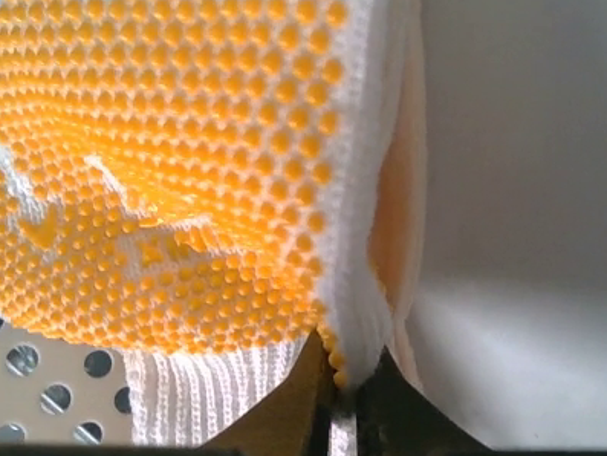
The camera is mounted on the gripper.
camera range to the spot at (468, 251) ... 126 mm.
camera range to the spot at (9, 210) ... 141 mm.
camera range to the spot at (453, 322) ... 138 mm.
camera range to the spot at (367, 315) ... 116 mm.
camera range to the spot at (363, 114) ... 98 mm.
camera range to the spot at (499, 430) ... 149 mm.
